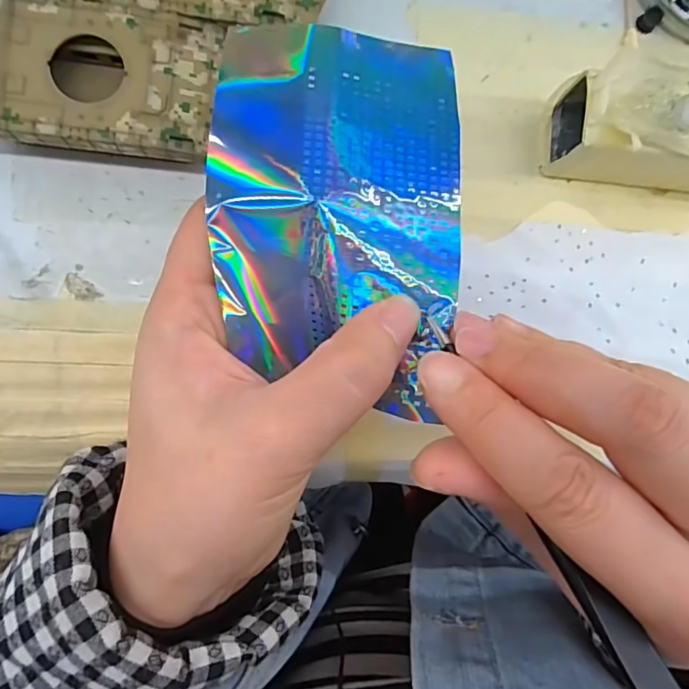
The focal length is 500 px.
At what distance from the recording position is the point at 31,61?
173 mm

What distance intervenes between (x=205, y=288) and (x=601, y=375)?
4.26 inches

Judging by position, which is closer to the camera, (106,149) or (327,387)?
(327,387)

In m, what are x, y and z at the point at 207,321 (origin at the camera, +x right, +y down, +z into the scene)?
(-0.040, -0.007, 0.146)

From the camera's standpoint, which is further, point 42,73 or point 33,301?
point 33,301

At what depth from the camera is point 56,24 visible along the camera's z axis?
175 millimetres

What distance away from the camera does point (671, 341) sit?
8.66 inches

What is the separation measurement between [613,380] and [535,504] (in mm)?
32

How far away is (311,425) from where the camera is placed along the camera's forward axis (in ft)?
0.403

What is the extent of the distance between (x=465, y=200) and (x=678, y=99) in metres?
0.083

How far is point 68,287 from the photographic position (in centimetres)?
19.6

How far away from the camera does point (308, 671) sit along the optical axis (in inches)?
9.52

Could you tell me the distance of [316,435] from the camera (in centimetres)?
12.3

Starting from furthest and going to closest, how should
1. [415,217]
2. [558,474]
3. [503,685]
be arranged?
[503,685] > [415,217] > [558,474]

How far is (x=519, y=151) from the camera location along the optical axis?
0.709 ft

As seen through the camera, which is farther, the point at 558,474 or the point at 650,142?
the point at 650,142

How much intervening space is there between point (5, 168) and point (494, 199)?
0.198m

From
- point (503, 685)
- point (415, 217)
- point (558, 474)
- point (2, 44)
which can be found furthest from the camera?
point (503, 685)

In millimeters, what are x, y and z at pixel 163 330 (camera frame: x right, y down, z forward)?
(-52, -4, 142)

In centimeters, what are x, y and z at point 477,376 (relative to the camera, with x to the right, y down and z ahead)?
(3.4, 0.8, 12.6)

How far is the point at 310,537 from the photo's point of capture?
19.9cm

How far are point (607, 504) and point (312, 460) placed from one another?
0.221 feet

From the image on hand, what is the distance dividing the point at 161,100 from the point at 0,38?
0.186 ft
